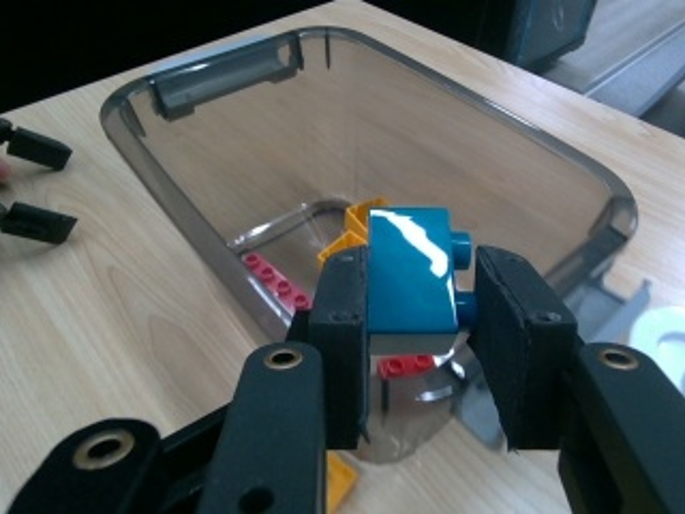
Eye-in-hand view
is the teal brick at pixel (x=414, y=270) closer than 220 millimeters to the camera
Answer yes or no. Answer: Yes
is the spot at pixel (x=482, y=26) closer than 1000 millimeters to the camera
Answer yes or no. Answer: No
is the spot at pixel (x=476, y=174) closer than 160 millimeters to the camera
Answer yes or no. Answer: No
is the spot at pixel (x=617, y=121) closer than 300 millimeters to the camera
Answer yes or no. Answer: No
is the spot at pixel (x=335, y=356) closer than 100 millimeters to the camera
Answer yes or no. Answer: Yes
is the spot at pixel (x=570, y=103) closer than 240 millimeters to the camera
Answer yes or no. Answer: No
